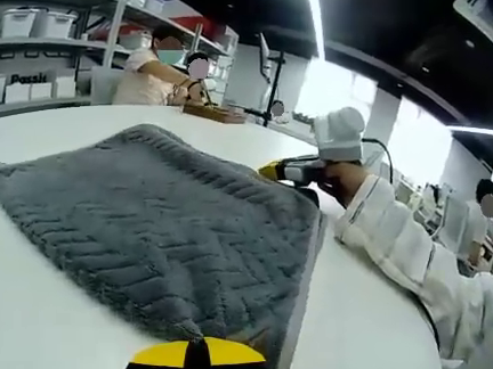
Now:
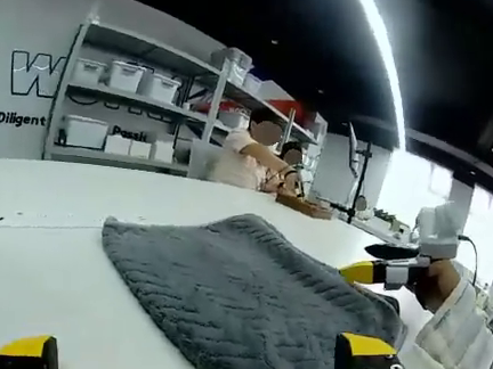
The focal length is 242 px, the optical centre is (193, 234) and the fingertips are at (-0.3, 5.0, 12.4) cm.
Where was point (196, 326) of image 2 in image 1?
[75, 244]
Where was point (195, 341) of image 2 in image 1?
[75, 260]
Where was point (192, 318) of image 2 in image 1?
[71, 237]
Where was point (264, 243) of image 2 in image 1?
[157, 149]
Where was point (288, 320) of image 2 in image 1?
[179, 220]
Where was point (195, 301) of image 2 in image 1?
[75, 219]
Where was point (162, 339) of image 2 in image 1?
[50, 268]
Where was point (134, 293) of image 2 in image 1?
[20, 228]
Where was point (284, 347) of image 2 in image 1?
[174, 248]
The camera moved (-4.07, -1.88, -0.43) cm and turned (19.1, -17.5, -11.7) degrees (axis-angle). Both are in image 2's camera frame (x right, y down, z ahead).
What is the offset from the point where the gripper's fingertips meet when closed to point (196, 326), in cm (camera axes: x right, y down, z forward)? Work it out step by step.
Same point in image 1: (75, 244)
Lens distortion: too large to triangulate
Estimated depth ≈ 17.0 cm
Right of the camera ≈ 0.2 cm
Down from the camera ≈ 6.8 cm
Offset = (right, down, depth) - fingertips = (0.2, 6.8, 17.0) - (-0.3, 5.0, 12.4) = (0.5, 1.8, 4.6) cm
Is that point where the fingertips would close? no
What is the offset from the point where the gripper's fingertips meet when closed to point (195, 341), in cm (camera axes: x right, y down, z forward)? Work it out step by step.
Same point in image 1: (75, 260)
Lens distortion: too large to triangulate
Estimated depth ≈ 15.6 cm
Right of the camera ≈ 0.1 cm
Down from the camera ≈ 7.4 cm
Offset = (right, down, depth) - fingertips = (0.1, 7.4, 15.6) - (-0.3, 5.0, 12.4) = (0.4, 2.4, 3.2) cm
Is that point where the fingertips would close? no
